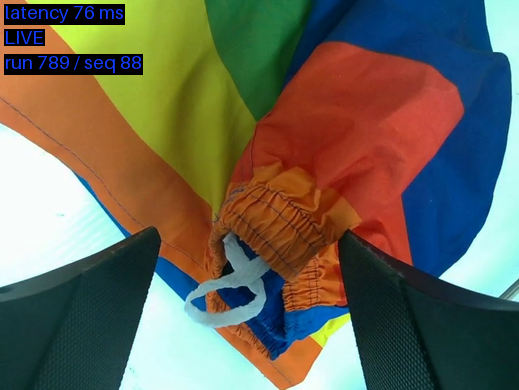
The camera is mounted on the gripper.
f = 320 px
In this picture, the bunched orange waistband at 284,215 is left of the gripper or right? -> right
